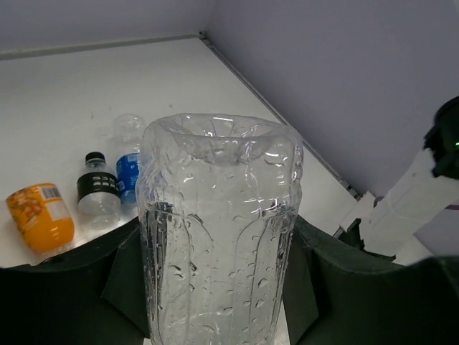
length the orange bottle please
I make the orange bottle about 3.6 inches.
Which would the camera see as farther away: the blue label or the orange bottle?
I think the blue label.
